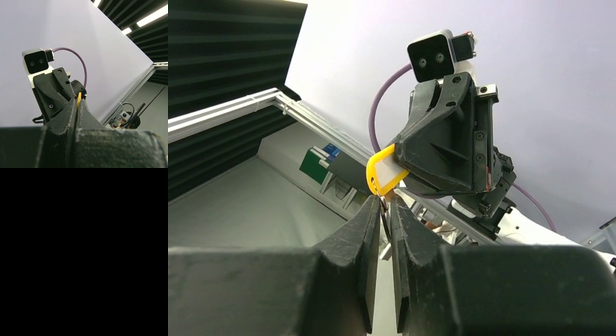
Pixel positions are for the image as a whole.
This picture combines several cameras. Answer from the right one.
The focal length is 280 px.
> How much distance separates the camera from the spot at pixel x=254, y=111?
roughly 0.68 m
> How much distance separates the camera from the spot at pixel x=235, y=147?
roughly 3.36 m
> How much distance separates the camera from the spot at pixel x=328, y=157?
roughly 3.19 m
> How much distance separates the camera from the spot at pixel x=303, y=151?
roughly 3.74 m
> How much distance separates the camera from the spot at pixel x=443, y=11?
roughly 0.57 m
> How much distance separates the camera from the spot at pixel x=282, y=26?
roughly 2.71 m
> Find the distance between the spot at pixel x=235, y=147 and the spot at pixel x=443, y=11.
roughly 3.45 m
